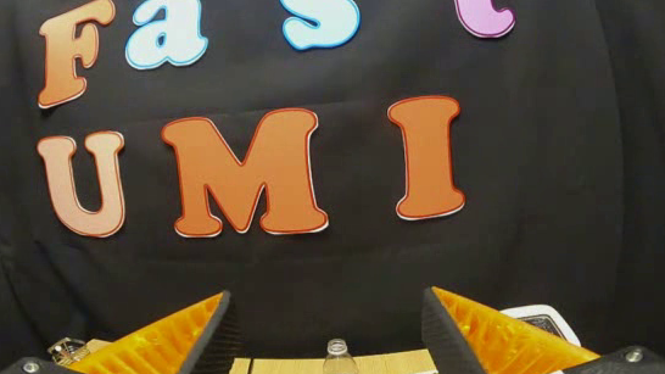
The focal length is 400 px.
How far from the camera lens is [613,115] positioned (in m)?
0.842

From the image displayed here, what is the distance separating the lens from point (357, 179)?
2.818ft

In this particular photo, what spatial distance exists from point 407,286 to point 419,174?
1.001 feet

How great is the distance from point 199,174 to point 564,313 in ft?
3.341

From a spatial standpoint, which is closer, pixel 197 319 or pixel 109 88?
pixel 197 319

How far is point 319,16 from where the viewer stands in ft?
2.678

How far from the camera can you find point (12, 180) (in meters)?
0.814

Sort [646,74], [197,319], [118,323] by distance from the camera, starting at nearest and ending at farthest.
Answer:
[197,319], [646,74], [118,323]

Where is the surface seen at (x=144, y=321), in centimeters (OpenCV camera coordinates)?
(-47.6, 41.4, 88.3)

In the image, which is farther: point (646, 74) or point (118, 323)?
point (118, 323)

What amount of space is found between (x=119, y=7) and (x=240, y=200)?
65.3 cm

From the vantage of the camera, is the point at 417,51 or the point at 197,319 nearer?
the point at 197,319

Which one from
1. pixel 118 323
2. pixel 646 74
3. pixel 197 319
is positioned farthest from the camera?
pixel 118 323

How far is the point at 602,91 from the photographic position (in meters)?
0.843

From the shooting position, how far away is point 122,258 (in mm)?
860

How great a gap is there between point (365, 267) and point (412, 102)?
1.438 ft

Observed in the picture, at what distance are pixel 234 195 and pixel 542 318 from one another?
0.683 meters

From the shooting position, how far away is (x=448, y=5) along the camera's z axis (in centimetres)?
83.4

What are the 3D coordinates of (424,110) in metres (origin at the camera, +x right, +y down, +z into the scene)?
(0.209, -0.192, 0.849)

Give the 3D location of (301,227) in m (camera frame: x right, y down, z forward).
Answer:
(-0.067, 0.102, 0.859)

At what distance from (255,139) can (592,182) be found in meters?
0.847

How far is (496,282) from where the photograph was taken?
2.922 ft

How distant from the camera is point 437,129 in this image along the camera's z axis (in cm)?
85.4
